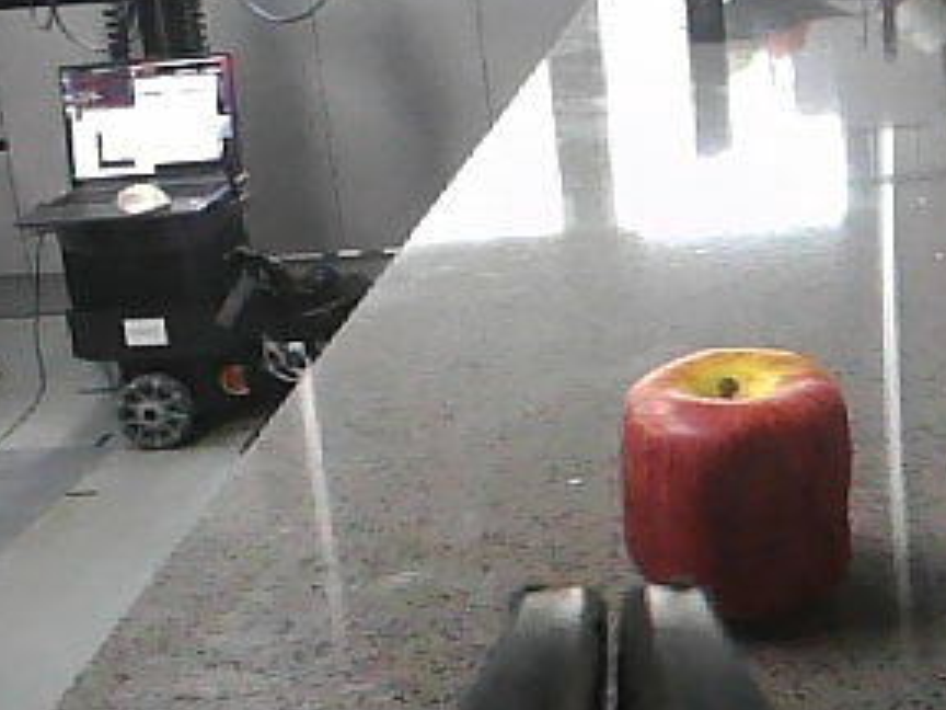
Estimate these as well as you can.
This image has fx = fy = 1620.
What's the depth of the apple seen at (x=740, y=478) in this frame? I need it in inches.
16.0 inches.

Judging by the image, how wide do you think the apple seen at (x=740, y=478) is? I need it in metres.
0.058 metres.

